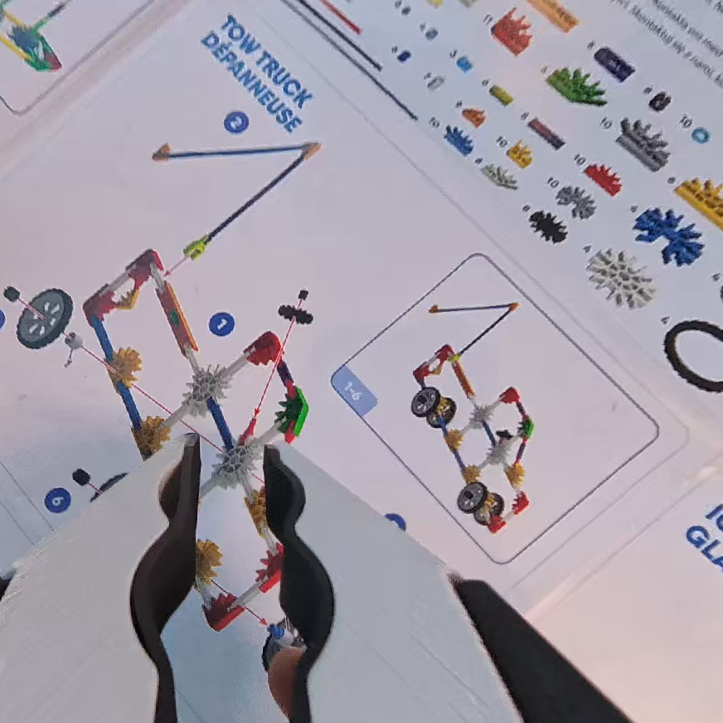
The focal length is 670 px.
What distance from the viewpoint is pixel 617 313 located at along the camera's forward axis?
0.19 m

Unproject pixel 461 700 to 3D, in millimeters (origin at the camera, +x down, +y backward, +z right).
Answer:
(39, -74, 12)

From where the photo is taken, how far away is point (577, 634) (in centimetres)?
16.1

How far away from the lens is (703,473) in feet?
0.58

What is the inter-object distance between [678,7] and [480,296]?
0.10m

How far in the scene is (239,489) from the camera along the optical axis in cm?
16.7

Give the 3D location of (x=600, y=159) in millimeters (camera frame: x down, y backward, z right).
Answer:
(-48, -208, 59)

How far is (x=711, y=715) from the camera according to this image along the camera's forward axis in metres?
0.16

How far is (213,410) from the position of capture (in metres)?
0.17

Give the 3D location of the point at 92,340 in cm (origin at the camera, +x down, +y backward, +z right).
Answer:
(-0.5, -18.0, -7.5)

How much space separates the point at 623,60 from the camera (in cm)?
21.9

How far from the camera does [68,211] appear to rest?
19.3cm

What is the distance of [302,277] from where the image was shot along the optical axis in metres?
0.19
